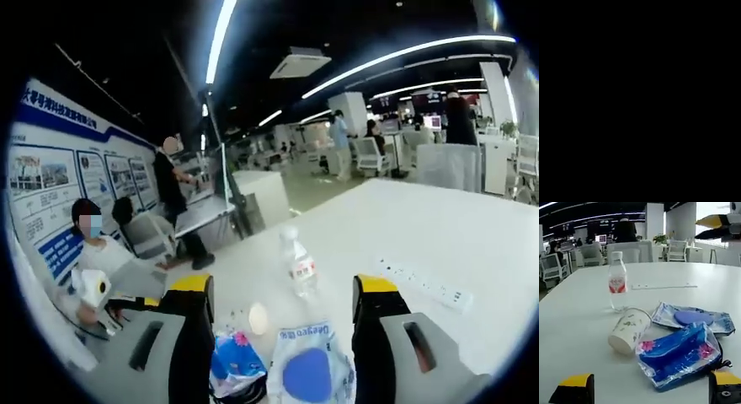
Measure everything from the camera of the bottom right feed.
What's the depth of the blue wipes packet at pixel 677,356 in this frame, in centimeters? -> ~23.1 centimeters
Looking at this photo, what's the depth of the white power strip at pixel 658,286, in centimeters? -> ~59.6 centimeters
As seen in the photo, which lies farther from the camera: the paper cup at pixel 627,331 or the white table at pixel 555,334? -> the white table
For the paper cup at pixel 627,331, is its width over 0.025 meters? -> yes
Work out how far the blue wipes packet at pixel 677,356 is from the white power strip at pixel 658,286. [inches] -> ~16.2 inches
